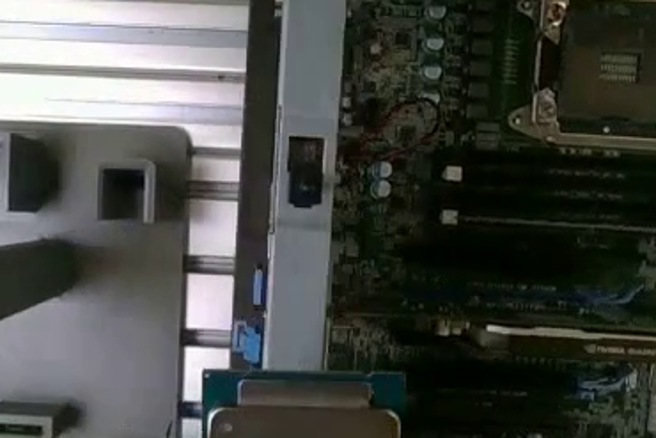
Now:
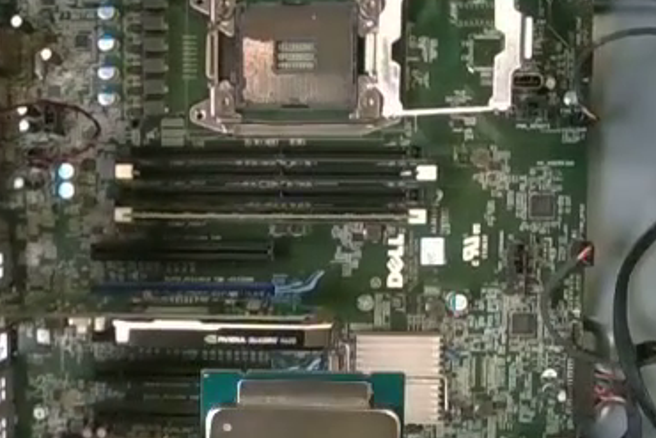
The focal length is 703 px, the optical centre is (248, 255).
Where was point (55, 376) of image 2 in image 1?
hidden
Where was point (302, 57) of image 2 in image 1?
[624, 70]
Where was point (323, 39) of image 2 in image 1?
[648, 53]
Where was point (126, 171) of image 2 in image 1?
[457, 173]
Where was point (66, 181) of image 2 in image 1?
[384, 180]
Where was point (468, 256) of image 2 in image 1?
out of view
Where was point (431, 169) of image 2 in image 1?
out of view
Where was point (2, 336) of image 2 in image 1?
hidden
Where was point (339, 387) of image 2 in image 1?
moved
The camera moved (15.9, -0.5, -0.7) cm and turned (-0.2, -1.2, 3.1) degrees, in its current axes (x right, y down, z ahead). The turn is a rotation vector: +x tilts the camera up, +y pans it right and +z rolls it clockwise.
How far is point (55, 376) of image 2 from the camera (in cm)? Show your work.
In image 1: hidden, so can't triangulate
Depth: about 35.9 cm
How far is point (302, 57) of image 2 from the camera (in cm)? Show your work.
In image 1: (624, 70)
Lens distortion: small
Without the rotation = (624, 70) rotated by (0.2, 1.2, -3.1) degrees = (633, 45)
Parallax in x = 633 - 302 = 331 px
Pixels from centre = 633 - 248 = 385 px
Depth = (focal length * move right - pixels from centre * move ahead) / parallax = (703 * 15.9 - 385 * (-0.7)) / 331 = (11177.7 - (-269.5)) / 331 = 11447.2 / 331 = 34.6 cm
